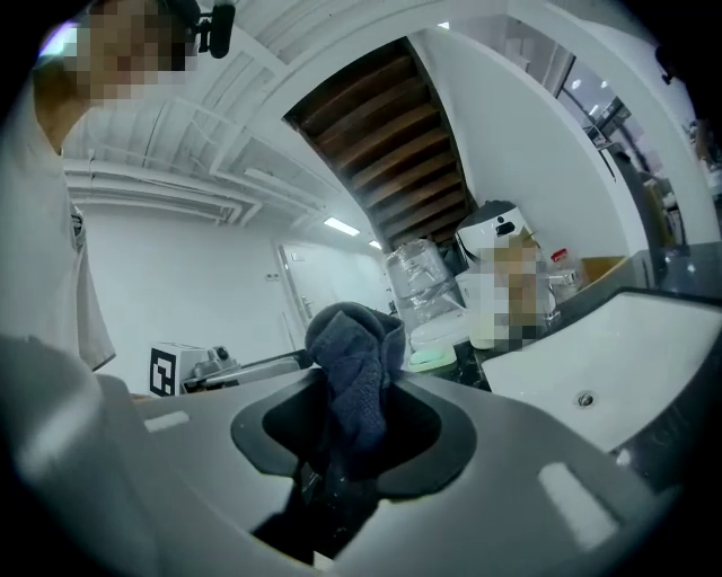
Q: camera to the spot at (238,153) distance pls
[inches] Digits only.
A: 44.5
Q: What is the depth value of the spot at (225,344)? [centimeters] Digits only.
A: 131.8
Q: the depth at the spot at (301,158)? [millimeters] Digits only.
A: 1497
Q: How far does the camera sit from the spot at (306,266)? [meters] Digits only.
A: 2.675
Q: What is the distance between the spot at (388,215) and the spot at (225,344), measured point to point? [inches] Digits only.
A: 90.4
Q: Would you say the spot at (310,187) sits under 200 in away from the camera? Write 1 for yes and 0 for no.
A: 1
